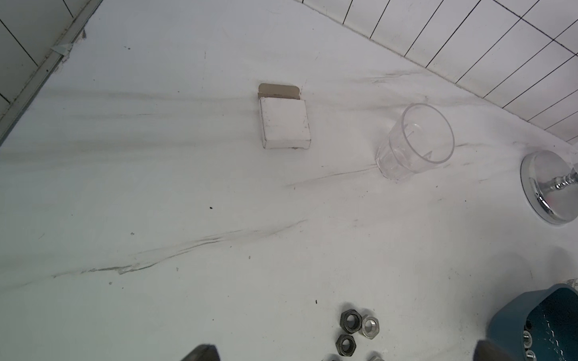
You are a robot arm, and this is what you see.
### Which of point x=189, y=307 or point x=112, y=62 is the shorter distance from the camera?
Point x=189, y=307.

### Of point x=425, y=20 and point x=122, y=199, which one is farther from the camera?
Point x=425, y=20.

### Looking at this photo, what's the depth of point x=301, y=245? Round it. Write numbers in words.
Thirty-four centimetres.

